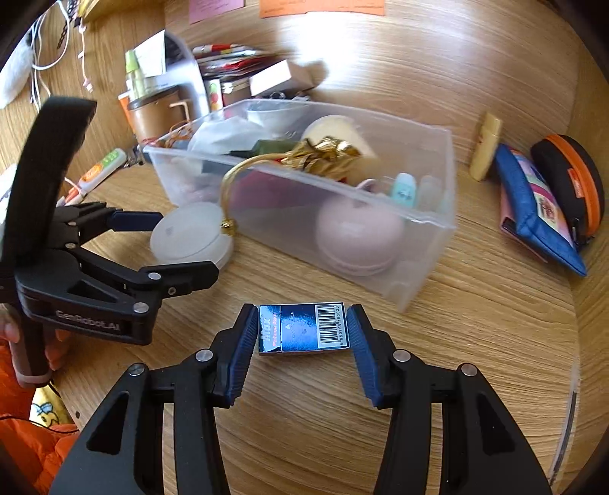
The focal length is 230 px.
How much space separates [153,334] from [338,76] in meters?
0.404

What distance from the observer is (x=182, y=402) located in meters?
0.051

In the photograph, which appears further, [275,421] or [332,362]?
[332,362]

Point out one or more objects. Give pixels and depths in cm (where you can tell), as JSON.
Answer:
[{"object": "blue pouch", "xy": [533, 205]}, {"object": "small blue box", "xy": [302, 329], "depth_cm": 11.8}, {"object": "orange-and-black case", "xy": [571, 179]}, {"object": "yellow tube", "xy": [485, 152], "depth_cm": 22.3}]

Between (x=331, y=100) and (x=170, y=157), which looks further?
(x=331, y=100)

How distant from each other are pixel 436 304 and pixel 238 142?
0.204 meters

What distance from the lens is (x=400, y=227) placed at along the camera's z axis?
0.331 ft

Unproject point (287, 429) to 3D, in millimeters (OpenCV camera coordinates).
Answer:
(-7, 94, 100)

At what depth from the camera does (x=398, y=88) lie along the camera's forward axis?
265mm

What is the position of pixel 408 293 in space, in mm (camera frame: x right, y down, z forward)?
(64, 24, 129)

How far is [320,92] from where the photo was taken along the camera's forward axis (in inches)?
12.71

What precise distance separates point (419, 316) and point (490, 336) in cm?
6.4

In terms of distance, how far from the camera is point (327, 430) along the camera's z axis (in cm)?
9.9

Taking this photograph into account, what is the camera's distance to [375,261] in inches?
5.09

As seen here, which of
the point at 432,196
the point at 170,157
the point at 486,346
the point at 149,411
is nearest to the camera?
the point at 149,411

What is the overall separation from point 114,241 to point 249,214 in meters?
0.173

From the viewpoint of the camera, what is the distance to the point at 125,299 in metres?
0.082

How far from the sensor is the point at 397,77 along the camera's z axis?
25.2cm
